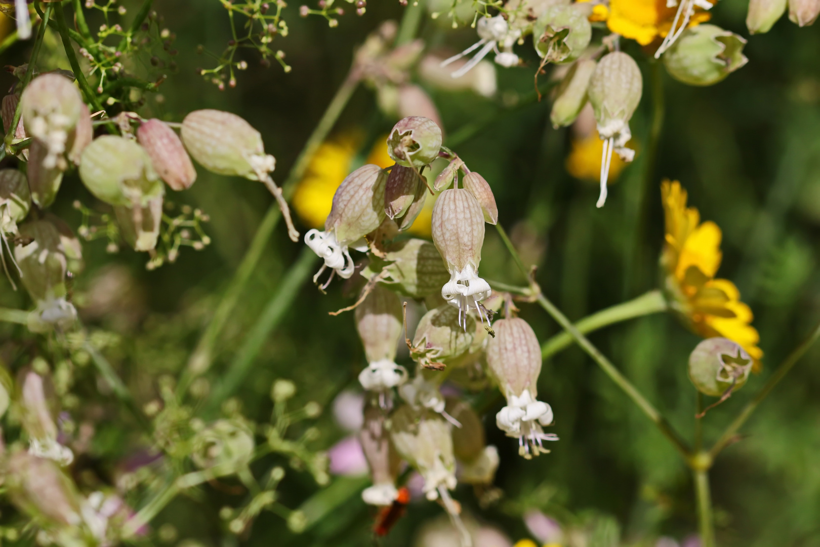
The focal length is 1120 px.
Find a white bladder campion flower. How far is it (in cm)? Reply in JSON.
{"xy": [520, 385], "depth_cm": 15.0}
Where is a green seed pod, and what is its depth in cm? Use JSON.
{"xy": [226, 144], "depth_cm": 14.5}
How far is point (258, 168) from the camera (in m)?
0.145
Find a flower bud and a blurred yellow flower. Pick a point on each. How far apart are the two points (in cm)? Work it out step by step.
Flower bud: pixel (615, 107), depth ≈ 15.6 cm
Blurred yellow flower: pixel (699, 275), depth ≈ 17.7 cm
Difference in the image plane ≈ 2.9 cm
Depth difference = 17.7 - 15.6 = 2.1 cm
Total distance = √(difference in the image plane² + depth difference²) = √(2.9² + 2.1²) = 3.6 cm
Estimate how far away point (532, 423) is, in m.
0.151
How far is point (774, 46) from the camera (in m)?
0.274
